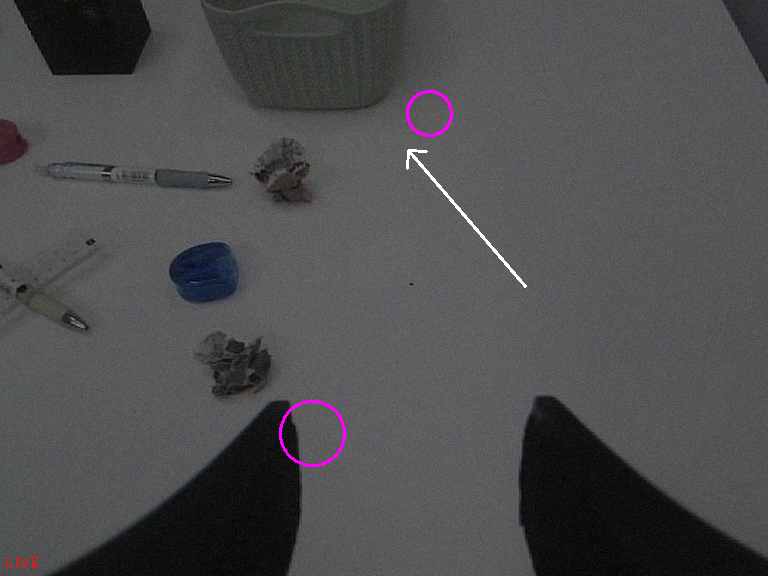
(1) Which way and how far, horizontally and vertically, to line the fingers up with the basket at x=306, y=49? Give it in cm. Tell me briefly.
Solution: The offset is 6.7 cm to the left and 3.8 cm up.
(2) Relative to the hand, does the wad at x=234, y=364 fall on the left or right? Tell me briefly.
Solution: My answer: left.
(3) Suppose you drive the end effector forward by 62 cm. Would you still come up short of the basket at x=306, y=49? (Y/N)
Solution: N.
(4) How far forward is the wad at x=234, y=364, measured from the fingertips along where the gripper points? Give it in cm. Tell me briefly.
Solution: 21.2 cm along the approach axis.
